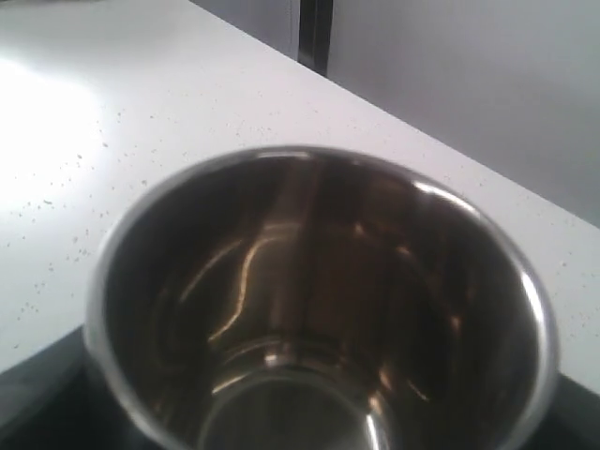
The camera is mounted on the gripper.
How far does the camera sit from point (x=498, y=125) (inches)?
36 in
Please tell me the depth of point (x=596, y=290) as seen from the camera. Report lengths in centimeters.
38 cm
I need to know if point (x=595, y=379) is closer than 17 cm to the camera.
no
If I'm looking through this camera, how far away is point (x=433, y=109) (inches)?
40 in
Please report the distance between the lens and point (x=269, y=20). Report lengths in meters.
1.09 m
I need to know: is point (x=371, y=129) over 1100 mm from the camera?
no
